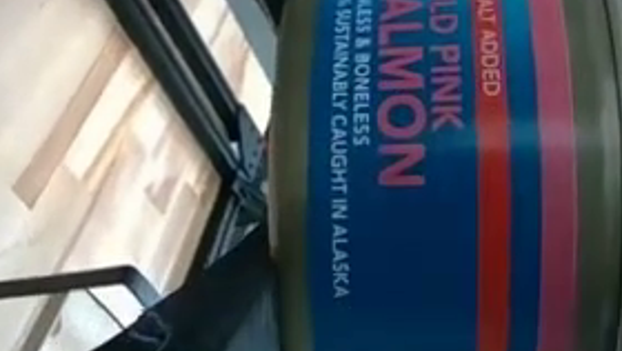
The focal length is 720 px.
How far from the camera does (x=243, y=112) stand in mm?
822

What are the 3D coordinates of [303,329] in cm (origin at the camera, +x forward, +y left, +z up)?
(9.1, 0.1, -1.9)

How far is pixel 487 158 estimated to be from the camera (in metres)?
0.09

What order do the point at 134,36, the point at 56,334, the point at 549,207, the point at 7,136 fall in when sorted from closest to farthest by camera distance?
1. the point at 549,207
2. the point at 56,334
3. the point at 7,136
4. the point at 134,36

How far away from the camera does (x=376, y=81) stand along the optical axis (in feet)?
0.29

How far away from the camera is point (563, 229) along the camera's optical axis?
0.274 feet

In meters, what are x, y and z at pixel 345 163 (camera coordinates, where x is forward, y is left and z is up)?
(0.088, -0.004, 0.002)

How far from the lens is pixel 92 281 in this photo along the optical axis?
0.36 m

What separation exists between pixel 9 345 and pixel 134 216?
0.17 m

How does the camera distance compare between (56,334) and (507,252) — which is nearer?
(507,252)

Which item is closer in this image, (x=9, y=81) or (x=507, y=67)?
(x=507, y=67)

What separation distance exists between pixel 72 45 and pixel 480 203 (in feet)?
1.88

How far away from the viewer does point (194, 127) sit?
756 mm

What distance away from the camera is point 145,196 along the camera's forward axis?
67.1cm

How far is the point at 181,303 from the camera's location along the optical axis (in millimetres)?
80

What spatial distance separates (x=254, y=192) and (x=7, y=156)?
0.31 meters
